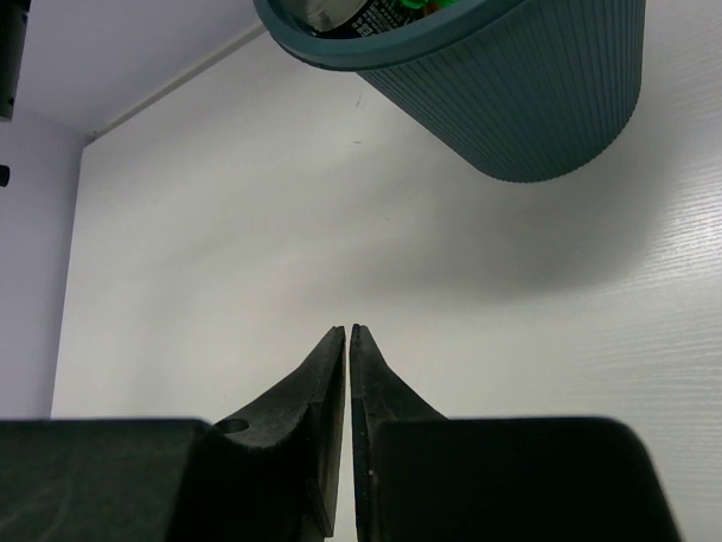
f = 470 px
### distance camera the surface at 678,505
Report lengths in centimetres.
about 30.5 centimetres

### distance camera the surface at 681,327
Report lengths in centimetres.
about 32.5 centimetres

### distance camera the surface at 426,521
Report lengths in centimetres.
about 2.9 centimetres

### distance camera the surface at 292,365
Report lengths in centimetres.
about 51.3 centimetres

